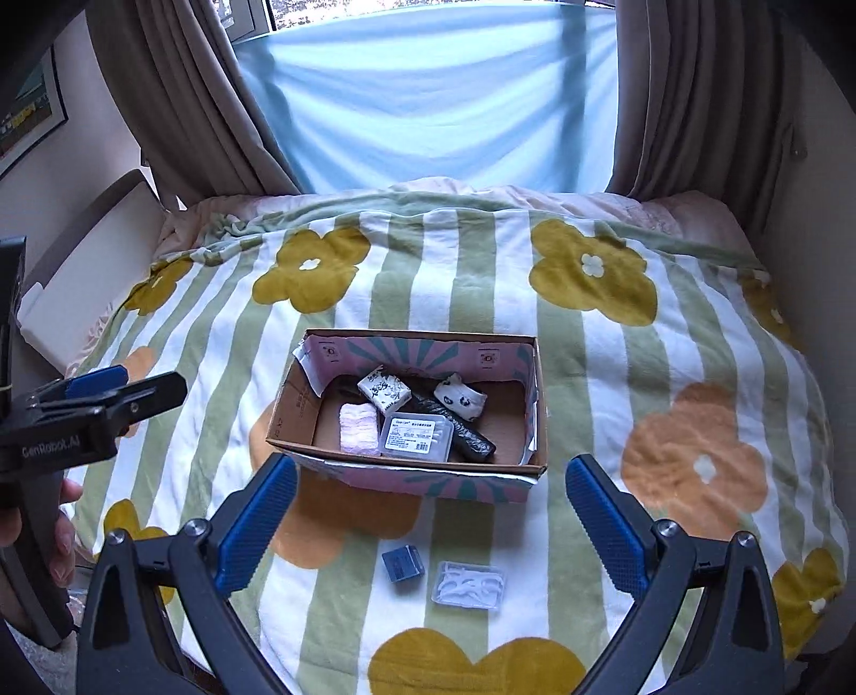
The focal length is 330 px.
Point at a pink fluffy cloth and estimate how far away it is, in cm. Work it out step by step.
Position in the image: (359, 428)
Edge pixels: (339, 430), (378, 429)
Apparent size = √((378 − 339)² + (430 − 429)²) = 39 px
Real size ≈ 5.1 cm
Distance = focal length × real size / apparent size = 330 × 5.1 / 39 = 43.2 cm
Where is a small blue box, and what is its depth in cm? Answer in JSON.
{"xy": [404, 563], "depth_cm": 31.8}
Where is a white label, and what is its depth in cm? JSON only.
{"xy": [418, 436], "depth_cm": 38.9}
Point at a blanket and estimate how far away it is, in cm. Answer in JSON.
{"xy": [482, 268], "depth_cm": 57.0}
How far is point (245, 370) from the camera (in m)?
0.519
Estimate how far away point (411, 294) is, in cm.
54.2
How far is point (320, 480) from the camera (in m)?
0.411
